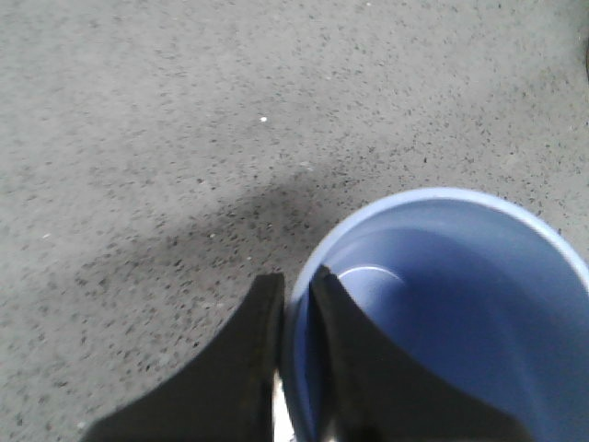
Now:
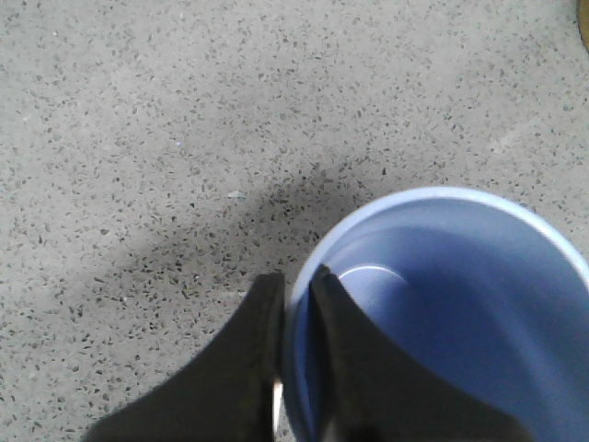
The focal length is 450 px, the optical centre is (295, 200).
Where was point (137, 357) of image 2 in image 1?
[220, 280]
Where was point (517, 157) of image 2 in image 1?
[530, 162]
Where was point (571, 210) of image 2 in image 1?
[569, 207]
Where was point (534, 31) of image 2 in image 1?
[551, 66]
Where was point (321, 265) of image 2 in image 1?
on the gripper
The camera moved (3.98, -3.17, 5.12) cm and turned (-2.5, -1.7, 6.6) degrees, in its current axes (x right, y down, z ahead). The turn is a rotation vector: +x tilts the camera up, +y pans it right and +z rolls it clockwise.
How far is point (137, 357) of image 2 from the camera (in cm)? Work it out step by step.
Match in image 1: (220, 280)
Lens distortion: small
Without the rotation = (220, 280) rotated by (2.5, 1.7, -6.6) degrees = (243, 267)
Disparity in x = 243 - 137 = 106 px
Pixels from centre = 243 - 295 = -52 px
Depth = (focal length * move right - pixels from centre * move ahead) / disparity = (450 * 3.98 - (-52) * 5.12) / 106 = (1791 - (-266.24)) / 106 = 2057.24 / 106 = 19.4 cm
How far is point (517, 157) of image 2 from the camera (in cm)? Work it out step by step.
Match in image 1: (530, 162)
Lens distortion: small
Without the rotation = (530, 162) rotated by (2.5, 1.7, -6.6) degrees = (541, 113)
Disparity in y = 113 - 157 = -44 px
Pixels from centre = 113 - 200 = -87 px
Depth = (focal length * move down - pixels from centre * move ahead) / disparity = (450 * (-3.17) - (-87) * 5.12) / (-44) = (-1426.5 - (-445.44)) / (-44) = -981.06 / (-44) = 22.3 cm
